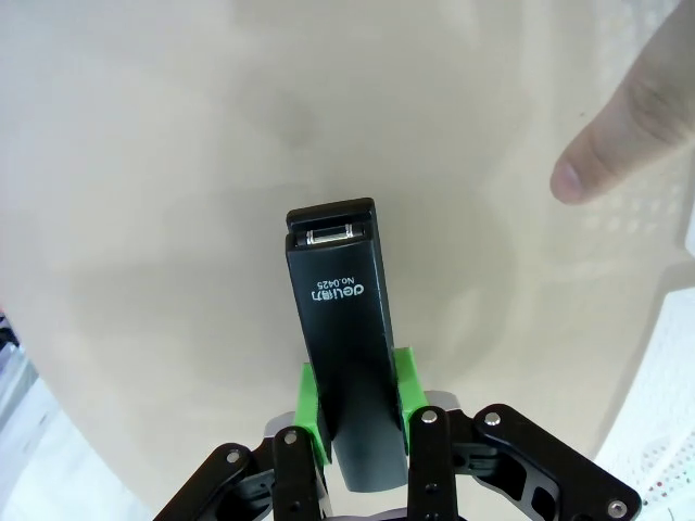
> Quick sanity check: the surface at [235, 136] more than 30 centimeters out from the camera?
no
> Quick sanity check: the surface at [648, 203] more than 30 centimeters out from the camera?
no
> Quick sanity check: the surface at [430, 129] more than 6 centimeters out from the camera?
yes
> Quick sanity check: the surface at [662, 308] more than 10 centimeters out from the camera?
yes
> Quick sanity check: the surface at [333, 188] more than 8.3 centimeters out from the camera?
yes
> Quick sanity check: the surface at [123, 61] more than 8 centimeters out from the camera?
yes
